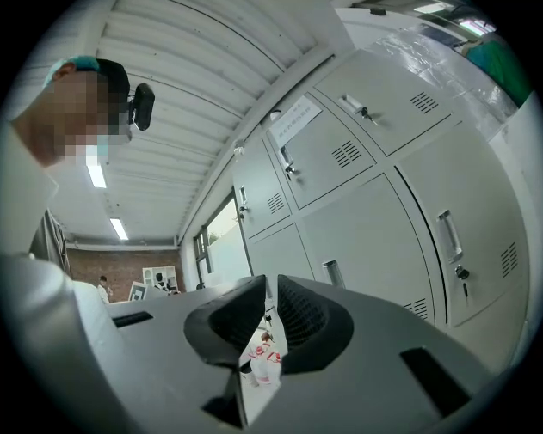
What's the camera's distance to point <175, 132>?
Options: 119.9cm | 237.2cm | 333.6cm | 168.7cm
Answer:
119.9cm
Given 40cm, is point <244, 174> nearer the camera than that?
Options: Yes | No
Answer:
No
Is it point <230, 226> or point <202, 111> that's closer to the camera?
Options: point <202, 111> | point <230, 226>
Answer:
point <202, 111>
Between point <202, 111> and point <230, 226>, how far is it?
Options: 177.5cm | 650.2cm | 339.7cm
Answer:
177.5cm
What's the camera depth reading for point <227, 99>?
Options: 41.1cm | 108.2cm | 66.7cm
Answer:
108.2cm
